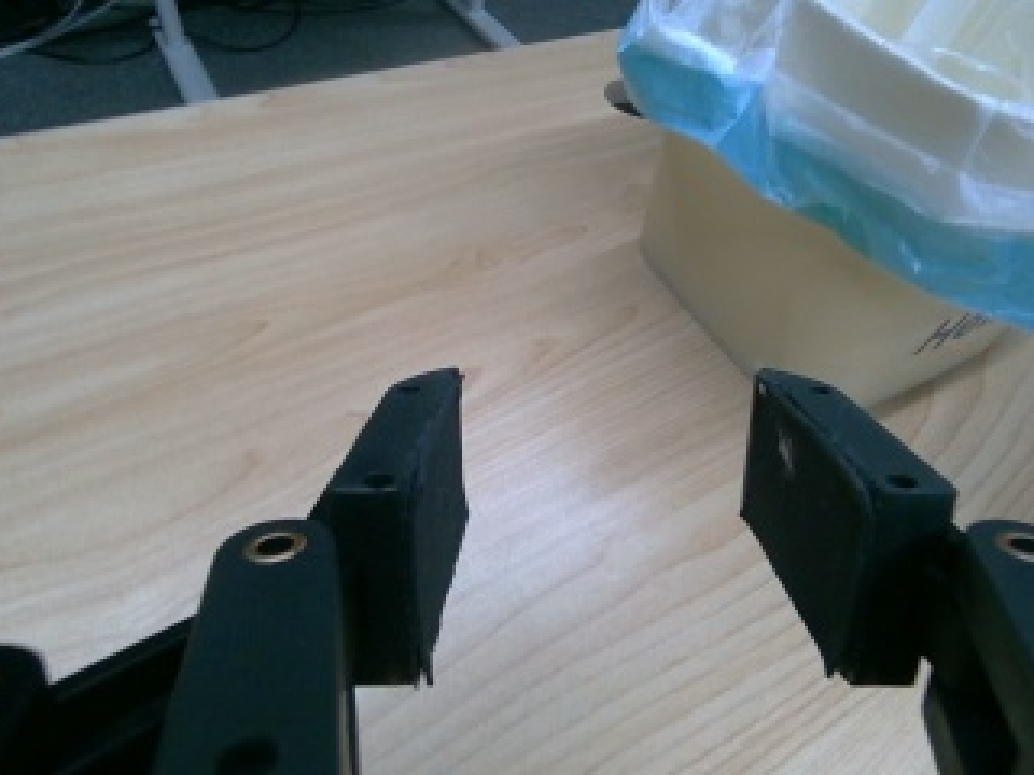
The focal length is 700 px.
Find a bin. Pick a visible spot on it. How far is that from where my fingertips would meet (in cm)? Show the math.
Where the fingertips would meet: pixel (596, 434), depth ≈ 11.4 cm
Bin: pixel (825, 272), depth ≈ 25.3 cm
Ahead = object depth - fingertip depth = 25.3 - 11.4 = 13.9 cm
Right of the fingertips ≈ 9.5 cm
Down from the fingertips ≈ -4.9 cm
Total distance = √(ahead² + right² + down²) = √(13.9² + 9.5² + (-4.9)²) = 17.5 cm
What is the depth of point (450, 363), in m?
0.294
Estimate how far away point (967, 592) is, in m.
0.065
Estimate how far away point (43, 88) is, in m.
1.441
